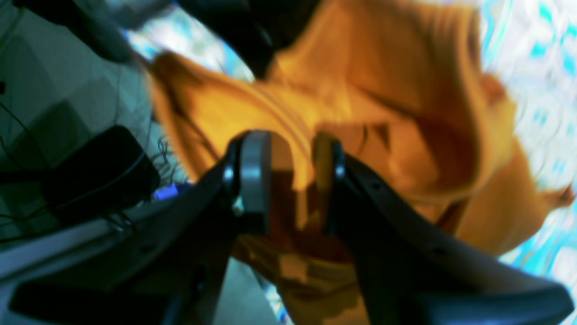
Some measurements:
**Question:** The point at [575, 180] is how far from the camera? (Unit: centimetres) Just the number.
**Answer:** 18.3

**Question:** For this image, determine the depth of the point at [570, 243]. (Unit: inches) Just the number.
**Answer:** 7.3

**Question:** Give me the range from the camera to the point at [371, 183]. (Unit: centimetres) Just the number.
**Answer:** 8.3

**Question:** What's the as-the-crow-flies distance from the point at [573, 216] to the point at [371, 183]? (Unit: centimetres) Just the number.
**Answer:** 21.9

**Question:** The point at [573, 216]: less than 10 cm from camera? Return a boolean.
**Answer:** False

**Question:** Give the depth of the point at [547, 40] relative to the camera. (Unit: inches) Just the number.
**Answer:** 7.0

